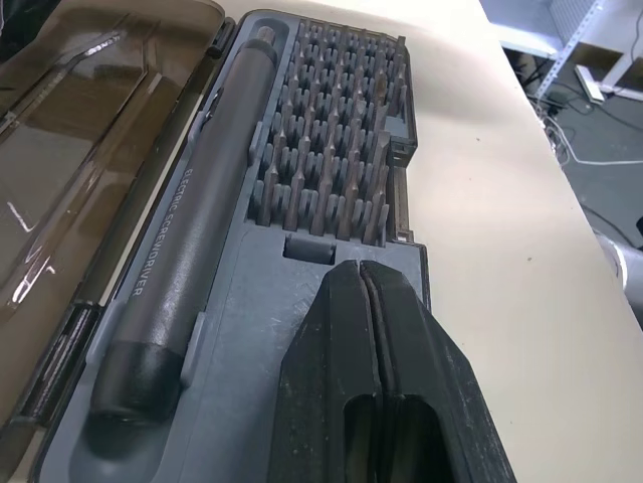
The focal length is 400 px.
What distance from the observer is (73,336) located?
0.289 ft

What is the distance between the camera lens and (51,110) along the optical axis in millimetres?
136

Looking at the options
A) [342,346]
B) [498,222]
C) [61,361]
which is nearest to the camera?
[342,346]

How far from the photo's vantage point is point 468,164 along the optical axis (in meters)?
0.163

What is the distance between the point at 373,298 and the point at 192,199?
0.188 ft

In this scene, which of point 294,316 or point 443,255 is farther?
point 443,255

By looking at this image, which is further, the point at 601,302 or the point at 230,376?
the point at 601,302

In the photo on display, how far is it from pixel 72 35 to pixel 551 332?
8.30 inches

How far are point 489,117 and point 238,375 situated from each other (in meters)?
0.167

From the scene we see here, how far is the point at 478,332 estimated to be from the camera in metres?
0.116

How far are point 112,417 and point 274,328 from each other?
0.037m

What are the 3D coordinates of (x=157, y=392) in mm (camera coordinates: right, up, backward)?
(-33, -30, -79)

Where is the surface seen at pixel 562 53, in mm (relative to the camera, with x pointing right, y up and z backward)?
(621, 487, -1010)

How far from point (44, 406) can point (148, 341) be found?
24mm

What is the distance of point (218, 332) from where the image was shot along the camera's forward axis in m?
0.092

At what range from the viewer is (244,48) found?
0.502 feet

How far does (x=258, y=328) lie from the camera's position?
9.3 centimetres

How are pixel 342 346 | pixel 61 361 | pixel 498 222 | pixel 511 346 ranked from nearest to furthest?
1. pixel 342 346
2. pixel 61 361
3. pixel 511 346
4. pixel 498 222

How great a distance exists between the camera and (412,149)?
14.6cm

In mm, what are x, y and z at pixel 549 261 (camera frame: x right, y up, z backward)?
(80, -7, -139)

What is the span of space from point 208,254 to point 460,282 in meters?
0.078

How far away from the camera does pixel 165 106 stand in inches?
5.79
